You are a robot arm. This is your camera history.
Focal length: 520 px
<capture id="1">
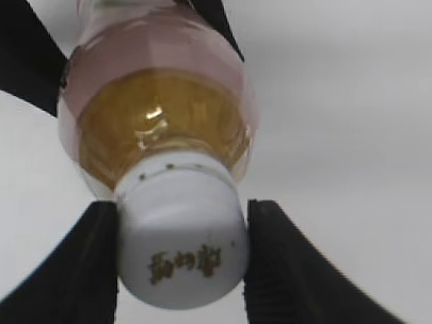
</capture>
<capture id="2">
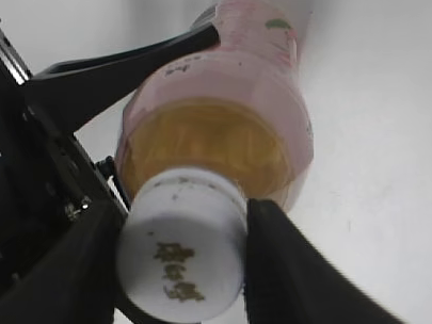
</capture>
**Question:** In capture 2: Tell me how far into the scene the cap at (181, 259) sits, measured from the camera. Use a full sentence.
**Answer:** The picture puts the cap at (181, 259) at a depth of 11.2 cm.

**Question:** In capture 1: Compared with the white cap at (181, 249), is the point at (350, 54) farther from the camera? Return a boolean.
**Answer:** True

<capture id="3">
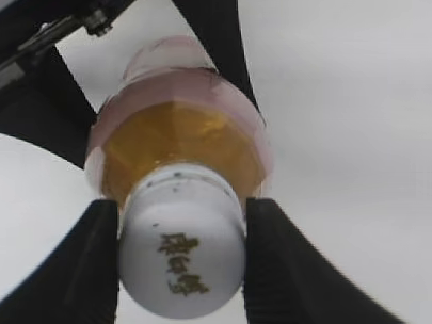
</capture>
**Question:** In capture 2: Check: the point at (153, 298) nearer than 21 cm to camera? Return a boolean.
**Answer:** True

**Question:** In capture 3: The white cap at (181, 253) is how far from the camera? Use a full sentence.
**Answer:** From the lens, the white cap at (181, 253) is about 11.1 cm away.

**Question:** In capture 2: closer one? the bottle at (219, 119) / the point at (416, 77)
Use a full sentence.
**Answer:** Of the bottle at (219, 119) and the point at (416, 77), the one in front from the camera's view is the bottle at (219, 119).

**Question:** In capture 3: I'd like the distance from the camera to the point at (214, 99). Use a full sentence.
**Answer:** The depth of the point at (214, 99) is 15.7 cm.

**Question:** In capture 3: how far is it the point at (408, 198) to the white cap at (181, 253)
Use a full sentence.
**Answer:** In the real scene, the point at (408, 198) and the white cap at (181, 253) are separated by 29.1 cm, point to point.

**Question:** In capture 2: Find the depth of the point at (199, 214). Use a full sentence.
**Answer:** Seen from the camera, the point at (199, 214) lies at a depth of 11.0 cm.

